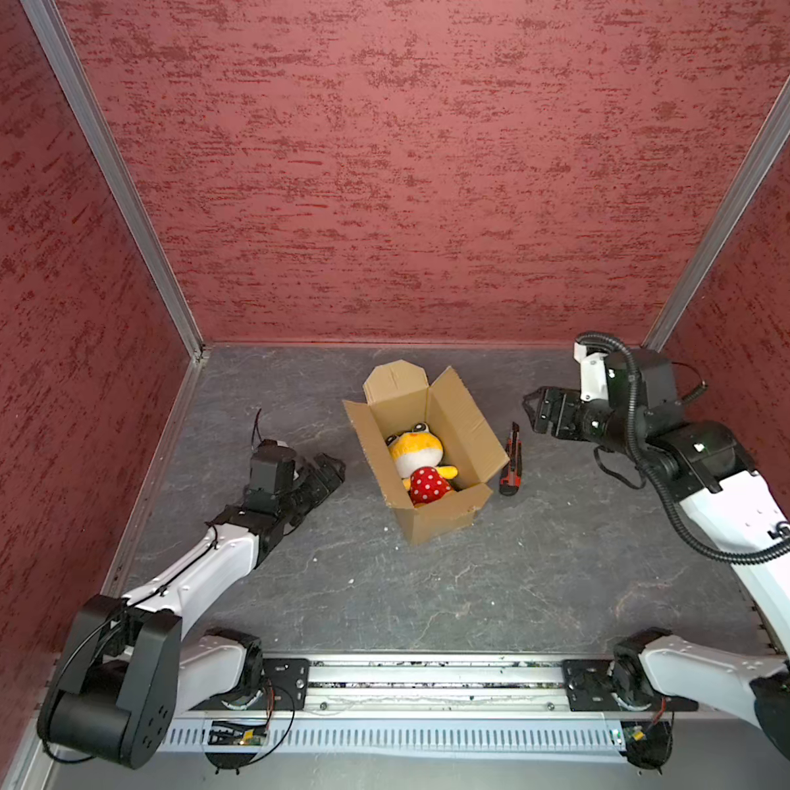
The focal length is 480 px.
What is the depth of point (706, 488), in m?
0.450
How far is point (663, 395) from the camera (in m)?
0.512
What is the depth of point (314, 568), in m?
0.877
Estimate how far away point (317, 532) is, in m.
0.919
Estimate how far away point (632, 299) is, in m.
1.158
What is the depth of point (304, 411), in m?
1.106
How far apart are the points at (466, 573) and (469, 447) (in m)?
0.234
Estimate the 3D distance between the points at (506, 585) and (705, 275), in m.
0.807
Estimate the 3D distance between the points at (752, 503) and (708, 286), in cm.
77.7
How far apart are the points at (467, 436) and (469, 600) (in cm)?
29.2
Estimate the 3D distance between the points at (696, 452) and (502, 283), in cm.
71.2
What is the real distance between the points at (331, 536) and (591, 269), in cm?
81.3
